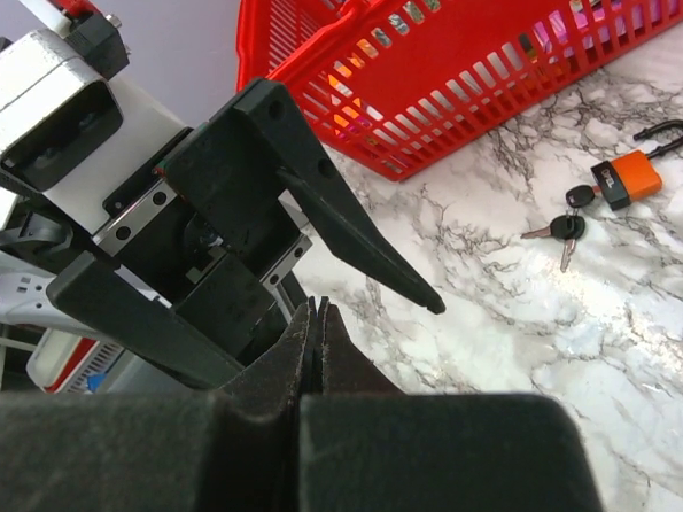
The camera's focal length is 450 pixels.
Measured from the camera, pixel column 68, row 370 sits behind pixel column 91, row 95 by 167 centimeters.
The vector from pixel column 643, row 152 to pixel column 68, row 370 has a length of 205 centimeters.
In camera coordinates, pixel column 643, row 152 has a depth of 41 centimeters.
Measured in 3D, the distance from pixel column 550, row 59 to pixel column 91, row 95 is 44 centimeters.
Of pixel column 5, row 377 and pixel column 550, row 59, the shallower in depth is pixel column 550, row 59.
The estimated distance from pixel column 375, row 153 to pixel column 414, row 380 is 26 centimeters.
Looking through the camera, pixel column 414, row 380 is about 47 centimeters away.
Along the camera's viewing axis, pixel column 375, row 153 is 53 centimeters out.
